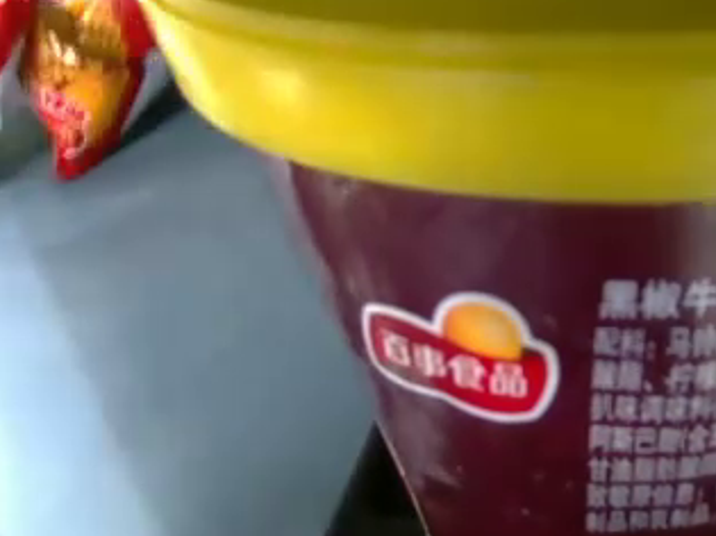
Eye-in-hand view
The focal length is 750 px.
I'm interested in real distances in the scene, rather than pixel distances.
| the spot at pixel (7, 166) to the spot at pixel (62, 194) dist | 5.6 centimeters |
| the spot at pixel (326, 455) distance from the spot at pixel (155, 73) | 30.8 centimeters |
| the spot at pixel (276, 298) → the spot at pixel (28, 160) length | 21.8 centimeters |
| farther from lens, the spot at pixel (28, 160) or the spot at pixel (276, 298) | the spot at pixel (28, 160) |
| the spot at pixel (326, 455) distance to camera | 30.1 centimeters |
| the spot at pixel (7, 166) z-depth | 49.9 centimeters |
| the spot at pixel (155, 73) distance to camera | 51.1 centimeters |
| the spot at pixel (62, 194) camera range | 46.6 centimeters |
